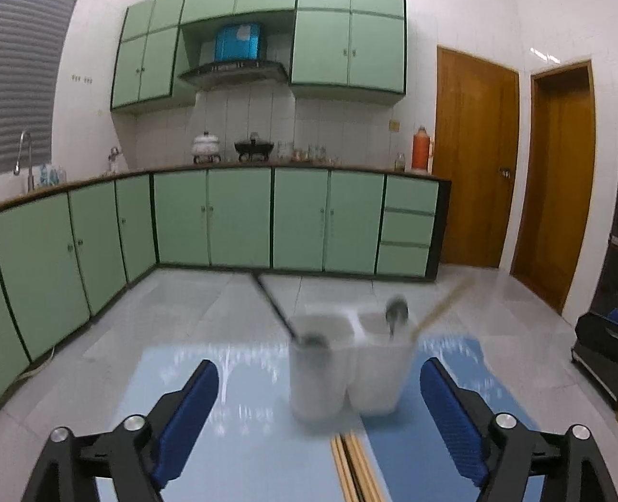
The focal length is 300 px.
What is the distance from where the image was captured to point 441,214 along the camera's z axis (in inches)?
73.16

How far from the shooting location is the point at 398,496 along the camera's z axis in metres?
0.207

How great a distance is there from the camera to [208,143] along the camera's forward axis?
80.03 inches

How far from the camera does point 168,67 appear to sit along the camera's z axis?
1.745 meters

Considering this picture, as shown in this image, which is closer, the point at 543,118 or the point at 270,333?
the point at 270,333

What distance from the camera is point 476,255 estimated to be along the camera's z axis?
2.482 m

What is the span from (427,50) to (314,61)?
1103mm

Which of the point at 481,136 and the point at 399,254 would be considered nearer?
the point at 399,254

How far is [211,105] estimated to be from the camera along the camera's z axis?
2.238 meters

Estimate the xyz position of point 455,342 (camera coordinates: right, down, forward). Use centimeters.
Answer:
(27.0, 16.4, 47.4)

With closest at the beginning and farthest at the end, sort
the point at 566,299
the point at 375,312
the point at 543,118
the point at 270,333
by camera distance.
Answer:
the point at 375,312 < the point at 270,333 < the point at 566,299 < the point at 543,118

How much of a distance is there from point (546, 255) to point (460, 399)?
279.2 centimetres

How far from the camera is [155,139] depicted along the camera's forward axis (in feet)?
7.664

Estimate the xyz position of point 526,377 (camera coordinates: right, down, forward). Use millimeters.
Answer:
(1026, 568, 1006)

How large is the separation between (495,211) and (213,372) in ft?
9.464

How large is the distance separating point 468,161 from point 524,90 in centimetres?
103.6

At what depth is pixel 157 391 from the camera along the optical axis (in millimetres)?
332

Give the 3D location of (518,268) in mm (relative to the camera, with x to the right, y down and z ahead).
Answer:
(2020, 117, 2314)

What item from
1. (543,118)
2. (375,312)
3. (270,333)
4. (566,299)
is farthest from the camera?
(543,118)

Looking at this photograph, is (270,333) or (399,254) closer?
(270,333)

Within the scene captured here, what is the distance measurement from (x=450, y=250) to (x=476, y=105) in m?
1.381

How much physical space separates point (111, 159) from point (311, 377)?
2458 mm

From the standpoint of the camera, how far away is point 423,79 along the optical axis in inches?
80.87
